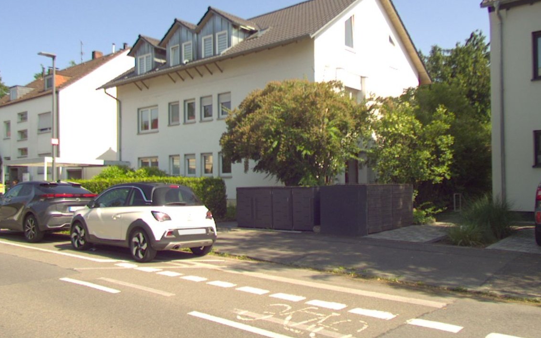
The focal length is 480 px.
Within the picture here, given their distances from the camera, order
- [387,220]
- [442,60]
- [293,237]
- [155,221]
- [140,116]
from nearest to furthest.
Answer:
1. [155,221]
2. [293,237]
3. [387,220]
4. [140,116]
5. [442,60]

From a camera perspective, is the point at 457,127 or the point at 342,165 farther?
the point at 457,127

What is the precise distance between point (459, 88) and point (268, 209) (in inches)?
434

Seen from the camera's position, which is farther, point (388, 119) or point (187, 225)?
point (388, 119)

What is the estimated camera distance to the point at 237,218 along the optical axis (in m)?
14.0

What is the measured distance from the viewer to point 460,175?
55.2 ft

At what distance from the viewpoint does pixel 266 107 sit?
12.9 metres

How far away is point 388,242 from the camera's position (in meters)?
9.49

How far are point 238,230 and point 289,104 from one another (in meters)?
3.89

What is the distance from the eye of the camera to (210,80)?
2298 cm

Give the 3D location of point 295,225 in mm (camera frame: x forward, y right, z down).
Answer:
(12176, 642, 1401)

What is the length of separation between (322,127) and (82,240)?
21.3 feet

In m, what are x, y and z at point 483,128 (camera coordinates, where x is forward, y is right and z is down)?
(17.08, 7.46, -1.39)

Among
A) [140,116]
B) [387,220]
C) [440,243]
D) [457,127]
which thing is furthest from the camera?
[140,116]

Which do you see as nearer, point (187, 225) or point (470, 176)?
point (187, 225)

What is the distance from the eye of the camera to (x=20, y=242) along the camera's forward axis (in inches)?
396

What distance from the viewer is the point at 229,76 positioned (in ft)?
72.7

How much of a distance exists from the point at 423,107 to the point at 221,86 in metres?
9.91

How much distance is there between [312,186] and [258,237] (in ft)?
8.42

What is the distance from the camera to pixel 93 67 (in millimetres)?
34663

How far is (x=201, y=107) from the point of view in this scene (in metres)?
23.6

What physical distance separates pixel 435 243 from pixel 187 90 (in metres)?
17.4

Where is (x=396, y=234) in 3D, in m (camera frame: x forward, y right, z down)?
(10.31, 2.70, 1.36)
